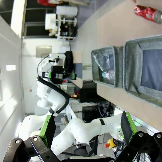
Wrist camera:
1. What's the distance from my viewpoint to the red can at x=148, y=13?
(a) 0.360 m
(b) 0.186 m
a
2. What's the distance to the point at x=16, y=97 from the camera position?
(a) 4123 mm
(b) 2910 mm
a
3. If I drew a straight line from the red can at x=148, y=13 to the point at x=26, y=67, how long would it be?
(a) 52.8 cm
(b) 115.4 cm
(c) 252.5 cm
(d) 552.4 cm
d
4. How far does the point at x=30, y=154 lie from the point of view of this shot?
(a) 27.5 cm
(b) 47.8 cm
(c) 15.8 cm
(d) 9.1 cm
d
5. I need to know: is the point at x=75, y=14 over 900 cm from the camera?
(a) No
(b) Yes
a
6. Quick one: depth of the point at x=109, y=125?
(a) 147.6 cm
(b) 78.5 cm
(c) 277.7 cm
b
